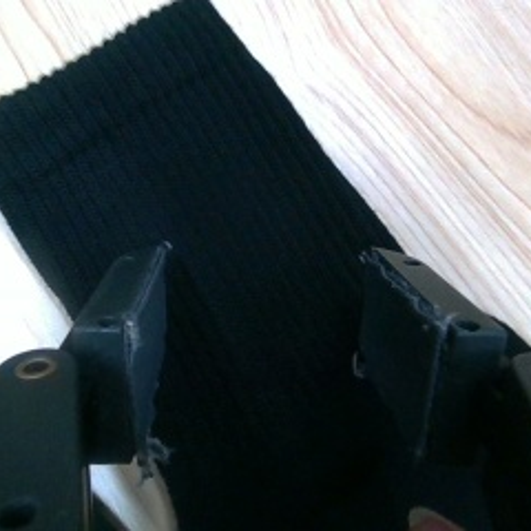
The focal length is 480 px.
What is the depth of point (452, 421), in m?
0.072
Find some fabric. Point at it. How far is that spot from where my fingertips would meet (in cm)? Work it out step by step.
Where the fingertips would meet: pixel (253, 302), depth ≈ 11.2 cm
Fabric: pixel (153, 149), depth ≈ 10.0 cm
Forward = object depth − fingertip depth = 10.0 − 11.2 = -1.2 cm
Right of the fingertips ≈ -2.2 cm
Down from the fingertips ≈ -3.3 cm
Straight-line distance = √(forward² + right² + down²) = √((-1.2)² + (-2.2)² + (-3.3)²) = 4.1 cm
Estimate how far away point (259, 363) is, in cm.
9.4
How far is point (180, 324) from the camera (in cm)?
9.5
